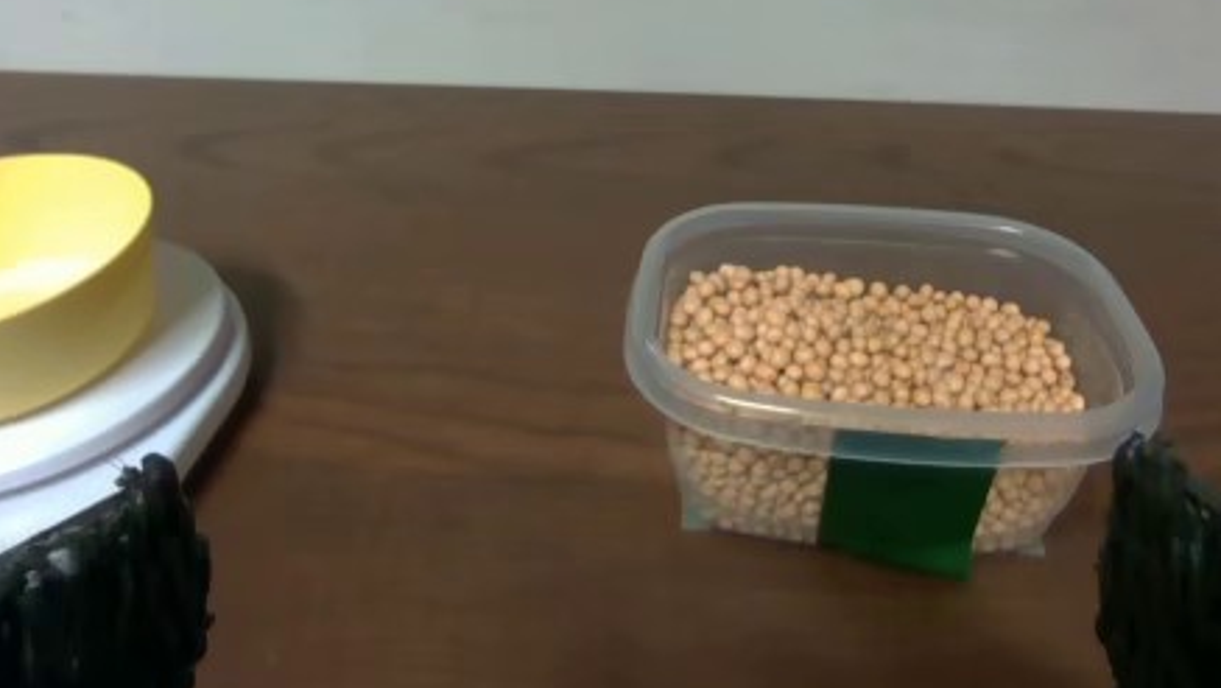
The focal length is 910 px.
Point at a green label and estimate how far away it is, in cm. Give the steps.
Location: (906, 507)
Edges: (829, 479), (979, 511)
Size in pixels = sqrt((979 - 829)**2 + (511 - 479)**2) = 153 px
Real size ~ 4.5 cm
Depth = focal length * real size / size in pixels = 910 * 4.5 / 153 = 26.8 cm
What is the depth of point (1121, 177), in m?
0.504
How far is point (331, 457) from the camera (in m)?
0.341
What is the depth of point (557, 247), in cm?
45.9
